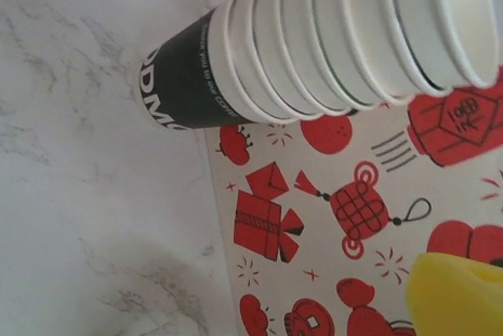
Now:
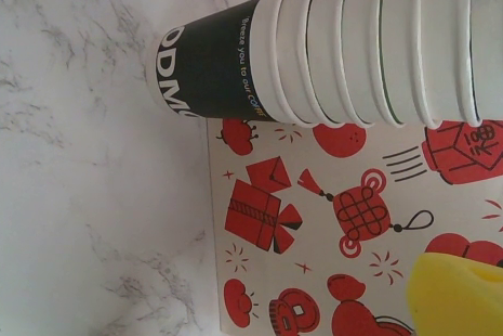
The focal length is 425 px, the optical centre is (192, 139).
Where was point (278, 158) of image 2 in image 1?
[273, 164]
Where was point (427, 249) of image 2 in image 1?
[430, 243]
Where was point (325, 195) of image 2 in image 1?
[321, 195]
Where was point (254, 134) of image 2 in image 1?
[249, 143]
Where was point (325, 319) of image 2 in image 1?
[339, 329]
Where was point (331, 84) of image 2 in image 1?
[282, 72]
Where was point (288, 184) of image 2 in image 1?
[286, 189]
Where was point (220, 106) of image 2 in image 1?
[199, 114]
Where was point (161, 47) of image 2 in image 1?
[143, 66]
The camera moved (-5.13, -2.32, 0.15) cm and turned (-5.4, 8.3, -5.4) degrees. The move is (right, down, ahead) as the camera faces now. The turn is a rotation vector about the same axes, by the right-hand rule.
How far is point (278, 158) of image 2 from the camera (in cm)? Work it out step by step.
Match in image 1: (273, 164)
Lens distortion: small
Without the rotation = (273, 164) rotated by (5.4, -8.3, 5.4) degrees = (210, 128)
Parallax in x = 210 - 278 = -68 px
Pixels from centre = 210 - 192 = 18 px
Depth = (focal length * move right - pixels from centre * move ahead) / parallax = (425 * (-5.13) - 18 * 0.15) / (-68) = (-2180.25 - 2.7) / (-68) = -2182.95 / (-68) = 32.1 cm
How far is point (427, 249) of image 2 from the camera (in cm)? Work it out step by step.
Match in image 1: (430, 243)
Lens distortion: small
Without the rotation = (430, 243) rotated by (5.4, -8.3, 5.4) degrees = (343, 213)
Parallax in x = 343 - 427 = -84 px
Pixels from centre = 343 - 192 = 151 px
Depth = (focal length * move right - pixels from centre * move ahead) / parallax = (425 * (-5.13) - 151 * 0.15) / (-84) = (-2180.25 - 22.65) / (-84) = -2202.9 / (-84) = 26.2 cm
